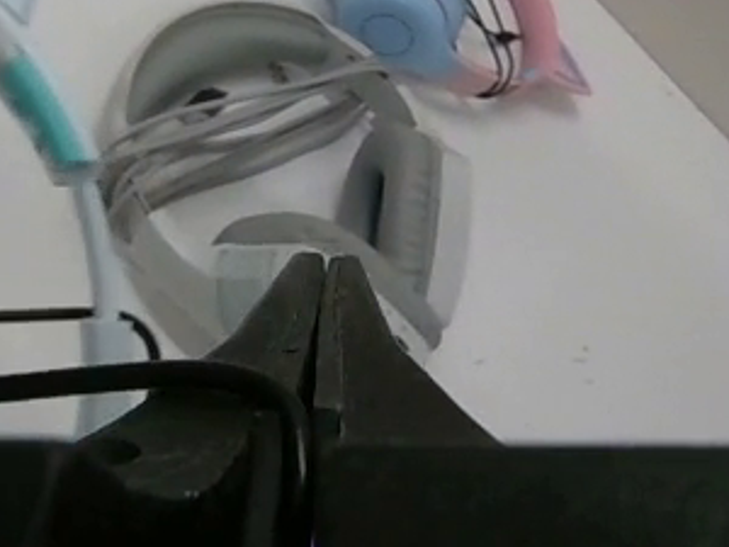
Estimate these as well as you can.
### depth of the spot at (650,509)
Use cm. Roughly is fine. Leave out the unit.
3

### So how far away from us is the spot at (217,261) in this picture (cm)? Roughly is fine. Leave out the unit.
44

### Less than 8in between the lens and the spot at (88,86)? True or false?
False

